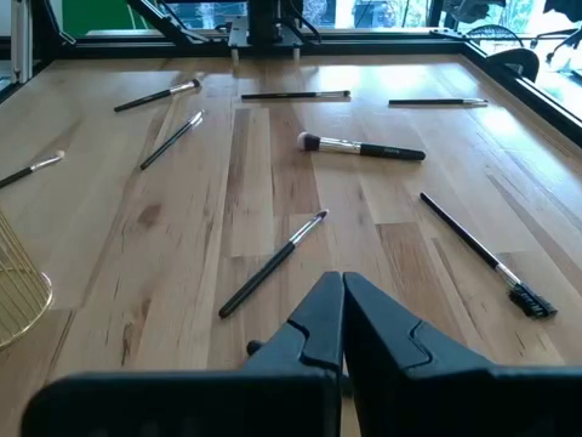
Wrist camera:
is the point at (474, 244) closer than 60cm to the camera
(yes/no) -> Yes.
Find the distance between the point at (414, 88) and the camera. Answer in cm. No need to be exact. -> Close to 59cm.
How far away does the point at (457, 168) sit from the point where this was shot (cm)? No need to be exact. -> Close to 41cm.
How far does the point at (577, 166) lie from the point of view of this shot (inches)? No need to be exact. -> Estimated at 16in.
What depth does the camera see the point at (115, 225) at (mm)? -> I'd say 345mm.
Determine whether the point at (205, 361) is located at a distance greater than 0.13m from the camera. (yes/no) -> Yes.
